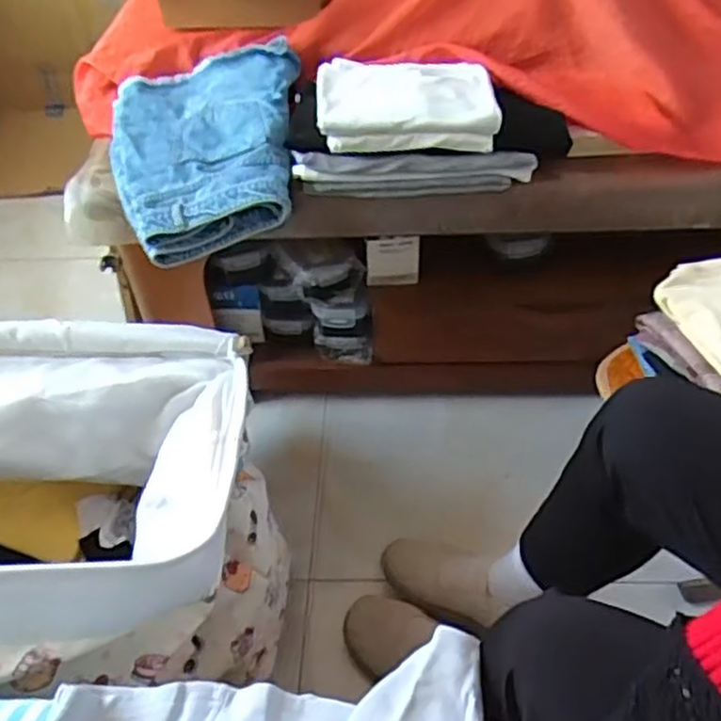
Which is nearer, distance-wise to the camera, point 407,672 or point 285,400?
point 407,672

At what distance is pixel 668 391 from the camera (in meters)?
0.639

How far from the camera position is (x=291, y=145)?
0.903m

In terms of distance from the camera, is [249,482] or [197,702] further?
[249,482]

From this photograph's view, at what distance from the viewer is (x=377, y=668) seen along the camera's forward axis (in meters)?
0.947

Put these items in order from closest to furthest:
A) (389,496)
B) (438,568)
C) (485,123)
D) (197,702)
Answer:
1. (197,702)
2. (485,123)
3. (438,568)
4. (389,496)

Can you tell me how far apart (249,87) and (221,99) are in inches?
1.76

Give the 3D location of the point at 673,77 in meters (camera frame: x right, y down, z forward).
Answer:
(0.433, -0.391, 0.999)

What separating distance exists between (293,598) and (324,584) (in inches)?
1.93

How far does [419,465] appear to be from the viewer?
1.218 meters

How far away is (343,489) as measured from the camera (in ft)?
3.977

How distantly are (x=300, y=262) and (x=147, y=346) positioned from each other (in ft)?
1.011

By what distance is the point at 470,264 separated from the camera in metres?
1.085

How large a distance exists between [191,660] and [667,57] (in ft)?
3.261

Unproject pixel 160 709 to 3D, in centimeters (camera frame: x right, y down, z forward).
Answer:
(-14.6, 25.4, 52.7)

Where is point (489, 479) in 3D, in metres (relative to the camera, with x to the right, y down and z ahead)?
(0.211, 0.194, 1.180)

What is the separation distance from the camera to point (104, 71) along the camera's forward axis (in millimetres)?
1090

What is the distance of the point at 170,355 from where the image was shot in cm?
91.4

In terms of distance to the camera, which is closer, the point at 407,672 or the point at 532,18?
the point at 407,672

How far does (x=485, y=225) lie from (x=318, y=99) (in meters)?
0.275

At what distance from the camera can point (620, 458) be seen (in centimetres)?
64.6

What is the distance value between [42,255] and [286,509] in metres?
0.889

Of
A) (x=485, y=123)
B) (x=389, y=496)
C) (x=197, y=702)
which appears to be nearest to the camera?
(x=197, y=702)
